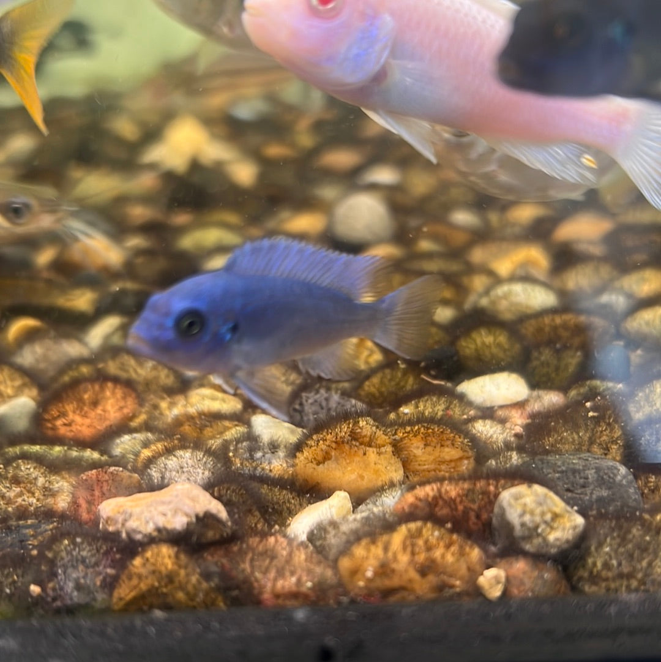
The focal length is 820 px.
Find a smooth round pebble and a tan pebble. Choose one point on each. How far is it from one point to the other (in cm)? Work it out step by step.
Smooth round pebble: pixel (535, 521), depth ≈ 16.2 cm
Tan pebble: pixel (166, 515), depth ≈ 16.0 cm
Difference across the image ≈ 7.2 cm
Depth difference = 16.2 − 16.0 = 0.2 cm
Distance = √(difference across the image² + depth difference²) = √(7.2² + 0.2²) = 7.2 cm
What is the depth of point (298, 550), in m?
0.160
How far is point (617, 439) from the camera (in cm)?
21.3
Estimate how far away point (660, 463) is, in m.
0.203
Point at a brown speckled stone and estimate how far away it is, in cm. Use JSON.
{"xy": [411, 564], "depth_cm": 15.4}
